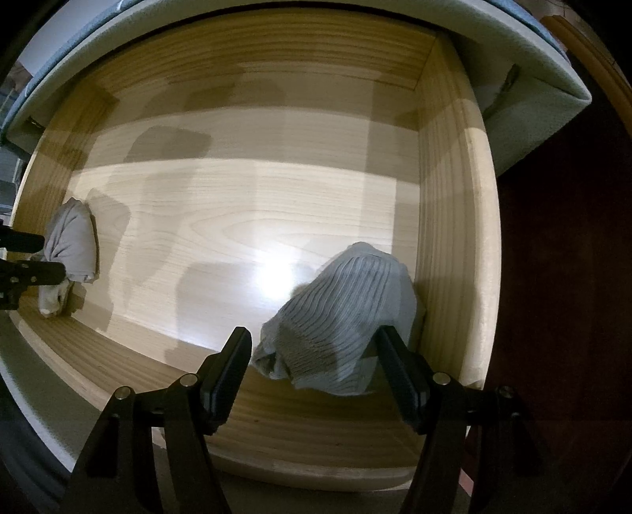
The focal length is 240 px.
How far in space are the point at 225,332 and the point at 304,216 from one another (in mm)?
111

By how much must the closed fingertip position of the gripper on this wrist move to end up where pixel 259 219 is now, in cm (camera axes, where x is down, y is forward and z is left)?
(-7.5, 6.0, 4.5)

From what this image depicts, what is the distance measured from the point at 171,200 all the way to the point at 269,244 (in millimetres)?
109

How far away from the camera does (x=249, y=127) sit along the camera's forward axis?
200 mm

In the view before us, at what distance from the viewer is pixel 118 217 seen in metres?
0.196

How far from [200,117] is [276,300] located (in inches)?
8.21

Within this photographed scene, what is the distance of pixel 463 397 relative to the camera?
0.062 meters

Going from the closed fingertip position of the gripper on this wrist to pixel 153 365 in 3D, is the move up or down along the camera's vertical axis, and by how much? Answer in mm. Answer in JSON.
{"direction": "down", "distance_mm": 50}

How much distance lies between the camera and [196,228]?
19.1 cm

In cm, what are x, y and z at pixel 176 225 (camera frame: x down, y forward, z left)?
(-3.8, 19.2, 12.4)

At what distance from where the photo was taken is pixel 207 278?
186mm

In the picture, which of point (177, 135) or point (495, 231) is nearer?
point (495, 231)

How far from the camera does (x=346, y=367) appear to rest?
115mm

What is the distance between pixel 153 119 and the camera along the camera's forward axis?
0.209 m

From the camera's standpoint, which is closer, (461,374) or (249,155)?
(461,374)

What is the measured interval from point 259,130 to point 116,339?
254 mm

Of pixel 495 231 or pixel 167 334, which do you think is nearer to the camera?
pixel 495 231

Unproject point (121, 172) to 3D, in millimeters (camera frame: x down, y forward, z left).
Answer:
(-112, 202, 227)

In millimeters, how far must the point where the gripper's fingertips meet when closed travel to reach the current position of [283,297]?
60

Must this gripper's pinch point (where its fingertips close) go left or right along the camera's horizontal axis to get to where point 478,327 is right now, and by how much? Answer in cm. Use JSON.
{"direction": "right", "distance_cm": 7.0}

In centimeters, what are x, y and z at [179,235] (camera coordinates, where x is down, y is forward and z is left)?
(-2.9, 19.1, 11.9)

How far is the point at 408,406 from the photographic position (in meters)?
0.071

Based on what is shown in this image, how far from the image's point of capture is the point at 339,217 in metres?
0.188

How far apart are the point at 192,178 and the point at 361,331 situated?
0.641 ft

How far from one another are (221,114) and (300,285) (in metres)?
0.193
